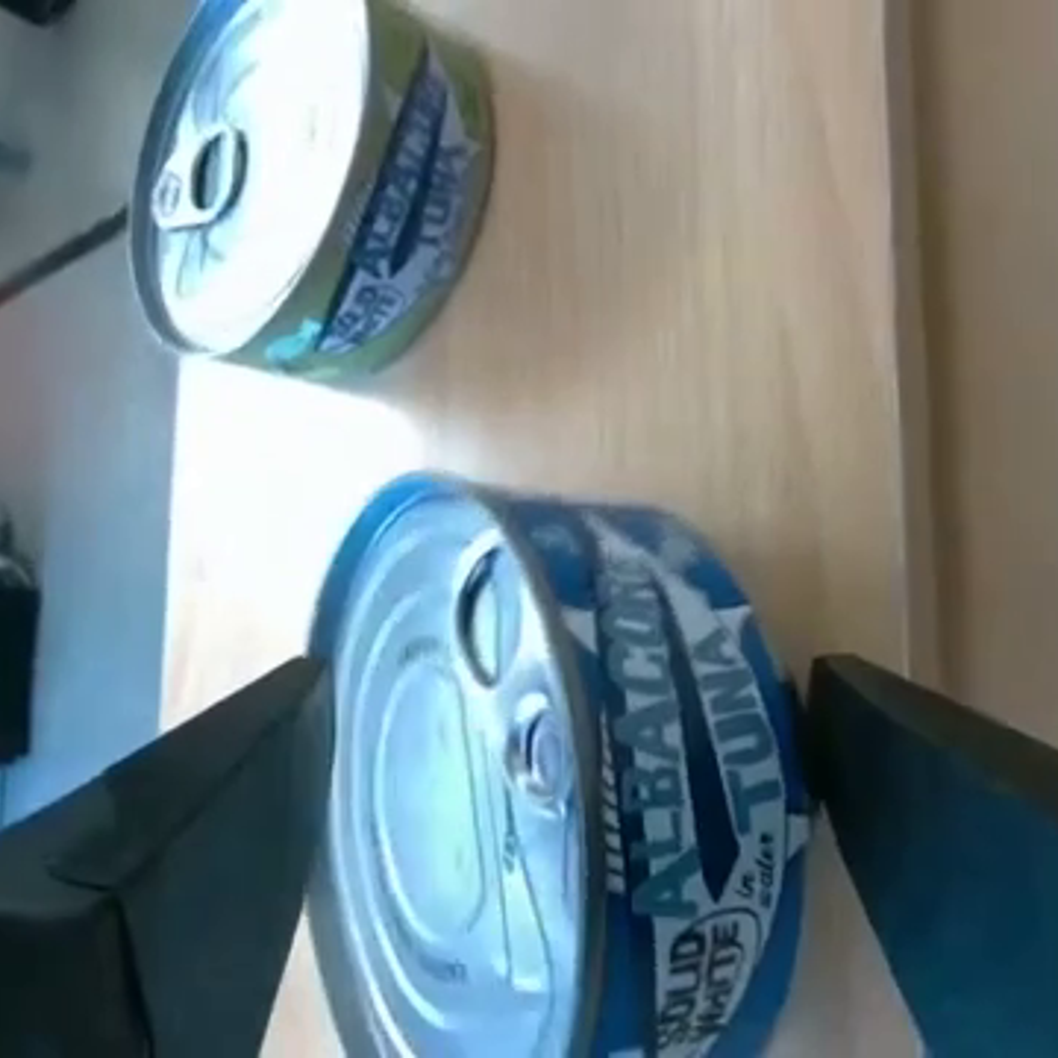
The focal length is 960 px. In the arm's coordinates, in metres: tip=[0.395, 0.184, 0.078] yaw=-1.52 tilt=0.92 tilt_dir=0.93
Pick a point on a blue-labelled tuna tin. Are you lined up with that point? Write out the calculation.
Blue-labelled tuna tin: at (580, 794)
Where the gripper would land, going straight down: (584, 703)
Offset right in the picture ≈ 0.014 m
Offset up in the picture ≈ -0.009 m
Picture right, in the arm's axes = (cos(yaw), sin(yaw)) = (cos(-1.52), sin(-1.52)) = (0.051, -0.999)
Picture up, in the arm's axes = (-sin(yaw), cos(yaw)) = (0.999, 0.051)
Move = offset right · picture right + offset up · picture up = 0.014 · (0.051, -0.999) + (-0.009) · (0.999, 0.051) = (-0.008, -0.014) m
New position = tip + move = (0.395, 0.184) + (-0.008, -0.014) = (0.387, 0.170) m
Distance to move = √((-0.008)² + (-0.014)²) = 0.016 m
Lined up (within 0.02 m)? 0.016 < 0.02, so yes
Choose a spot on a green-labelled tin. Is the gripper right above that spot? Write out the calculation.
Green-labelled tin: at (321, 177)
Where the gripper would land, going straight down: (584, 703)
Offset right in the picture ≈ -0.060 m
Offset up in the picture ≈ 0.093 m
Picture right, in the arm's axes = (cos(yaw), sin(yaw)) = (cos(-1.52), sin(-1.52)) = (0.051, -0.999)
Picture up, in the arm's axes = (-sin(yaw), cos(yaw)) = (0.999, 0.051)
Move = offset right · picture right + offset up · picture up = -0.060 · (0.051, -0.999) + 0.093 · (0.999, 0.051) = (0.090, 0.065) m
New position = tip + move = (0.395, 0.184) + (0.090, 0.065) = (0.485, 0.249) m
Distance to move = √(0.090² + 0.065²) = 0.111 m
Lined up (within 0.02 m)? 0.111 ≥ 0.02, so no
